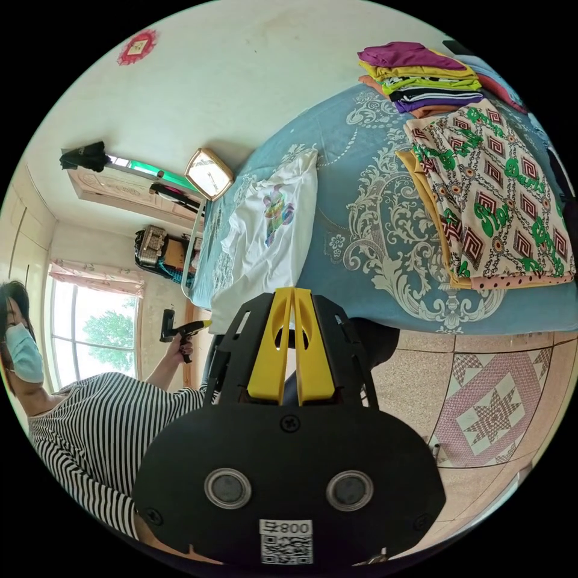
Need depth of point (x=398, y=260) from the camera. No need to be exact. Tell me briefly.

272 mm.

Compared to point (x=394, y=316), how much farther from the lens is point (x=234, y=201)? No need to be exact. Tell me briefly.

Something like 626 mm.

How much distance separates the camera from point (x=337, y=295)? No need to be exact. Answer in a sentence.

It's about 358 mm away.

please estimate depth for point (x=420, y=209)
No need to be exact. Tell me briefly.

248 mm, roughly.

Roughly how far is point (x=420, y=209) from point (x=394, y=316) in the actual scene? No need to be exact. Tell me briefly.

~218 mm

Looking at this photo, is point (x=226, y=252) or point (x=254, y=229) farther from where the picture was taken? Answer in a sentence.

It would be point (x=226, y=252).

